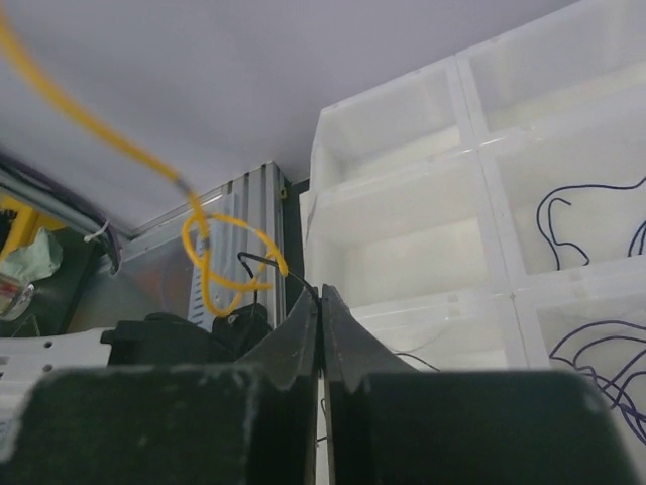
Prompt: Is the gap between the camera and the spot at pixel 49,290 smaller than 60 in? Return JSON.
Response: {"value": true}

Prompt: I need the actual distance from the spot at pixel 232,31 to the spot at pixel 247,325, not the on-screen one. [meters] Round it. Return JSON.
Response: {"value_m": 0.30}

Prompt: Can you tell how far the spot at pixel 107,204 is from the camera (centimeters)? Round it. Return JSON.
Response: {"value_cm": 59}

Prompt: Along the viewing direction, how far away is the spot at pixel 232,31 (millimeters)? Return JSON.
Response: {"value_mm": 396}

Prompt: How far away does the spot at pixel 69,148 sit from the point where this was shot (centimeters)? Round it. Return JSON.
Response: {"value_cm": 50}

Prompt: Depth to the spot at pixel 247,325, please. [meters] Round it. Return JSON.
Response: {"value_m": 0.41}

